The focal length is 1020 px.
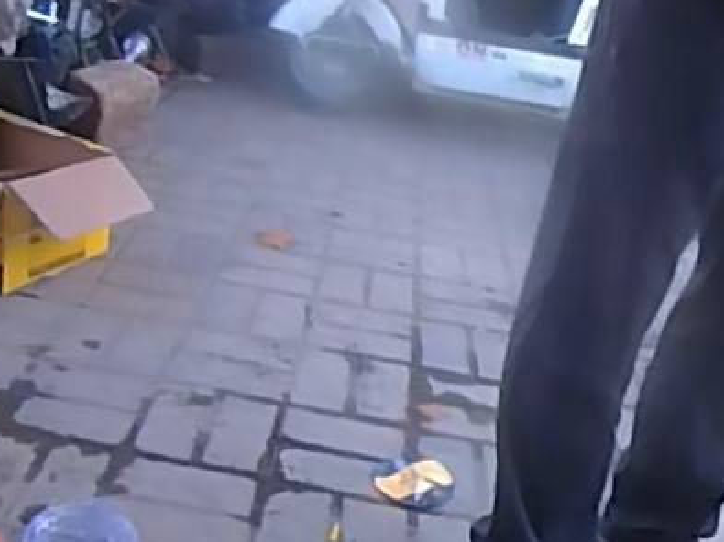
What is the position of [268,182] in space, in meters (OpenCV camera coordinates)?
(-0.220, -0.209, 2.379)

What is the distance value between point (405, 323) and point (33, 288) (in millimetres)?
660

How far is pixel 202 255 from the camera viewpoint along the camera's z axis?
6.463 ft

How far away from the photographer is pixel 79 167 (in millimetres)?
1745

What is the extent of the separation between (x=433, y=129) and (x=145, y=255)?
120.0 cm

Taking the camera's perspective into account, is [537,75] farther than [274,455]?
Yes

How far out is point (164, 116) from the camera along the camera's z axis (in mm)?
2654

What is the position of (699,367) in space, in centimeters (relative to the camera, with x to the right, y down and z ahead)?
(37.7, 10.7, 118.2)

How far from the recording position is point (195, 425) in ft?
4.729

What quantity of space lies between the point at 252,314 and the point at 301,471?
43.1 centimetres

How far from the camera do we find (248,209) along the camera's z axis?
2.237 metres

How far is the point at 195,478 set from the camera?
1.342 metres

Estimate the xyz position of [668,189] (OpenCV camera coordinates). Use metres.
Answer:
(0.280, -0.075, 0.956)

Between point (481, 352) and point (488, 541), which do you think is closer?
point (488, 541)

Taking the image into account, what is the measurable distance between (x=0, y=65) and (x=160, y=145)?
64.9 cm

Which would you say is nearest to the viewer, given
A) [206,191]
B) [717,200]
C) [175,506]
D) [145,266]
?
[717,200]

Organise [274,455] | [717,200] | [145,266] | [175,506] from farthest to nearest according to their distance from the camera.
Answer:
1. [145,266]
2. [274,455]
3. [175,506]
4. [717,200]

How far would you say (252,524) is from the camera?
1271 millimetres

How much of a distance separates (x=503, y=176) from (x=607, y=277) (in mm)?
1687

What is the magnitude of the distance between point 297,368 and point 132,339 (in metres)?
0.272

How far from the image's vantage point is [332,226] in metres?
2.209

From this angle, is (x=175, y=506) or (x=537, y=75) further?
(x=537, y=75)

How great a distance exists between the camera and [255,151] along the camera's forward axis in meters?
2.562
